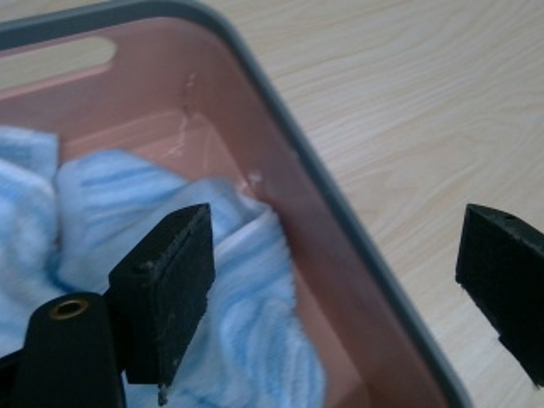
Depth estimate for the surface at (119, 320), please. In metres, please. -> approximately 0.069 m
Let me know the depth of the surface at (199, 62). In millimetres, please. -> approximately 232 mm
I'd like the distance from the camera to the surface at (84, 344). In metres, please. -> approximately 0.057 m
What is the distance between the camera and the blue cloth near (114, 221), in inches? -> approximately 8.7 in
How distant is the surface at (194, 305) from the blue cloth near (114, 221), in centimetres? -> approximately 15.4 cm
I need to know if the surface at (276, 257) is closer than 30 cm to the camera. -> yep
